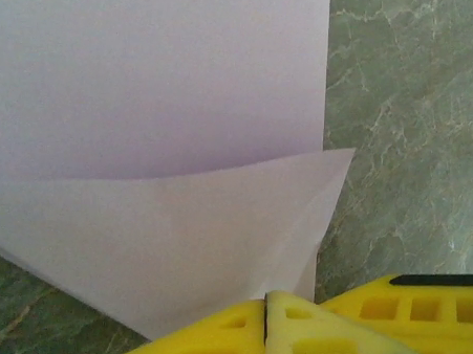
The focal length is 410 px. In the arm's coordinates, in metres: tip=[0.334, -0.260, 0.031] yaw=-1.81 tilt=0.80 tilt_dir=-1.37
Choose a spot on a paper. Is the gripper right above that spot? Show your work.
Paper: at (128, 49)
Where the gripper would land: (233, 294)
Error right in the image ≈ -0.023 m
Error up in the image ≈ 0.059 m
Image right, in the arm's axes = (cos(yaw), sin(yaw)) = (cos(-1.81), sin(-1.81)) = (-0.237, -0.972)
Image up, in the arm's axes = (-sin(yaw), cos(yaw)) = (0.972, -0.237)
Move = error right × image right + error up × image up = -0.023 × (-0.237, -0.972) + 0.059 × (0.972, -0.237) = (0.063, 0.008) m
New position = tip + move = (0.334, -0.260) + (0.063, 0.008) = (0.397, -0.252) m
Distance to move = √(0.063² + 0.008²) = 0.064 m
Lined up (within 0.02 m)? 0.064 ≥ 0.02, so no
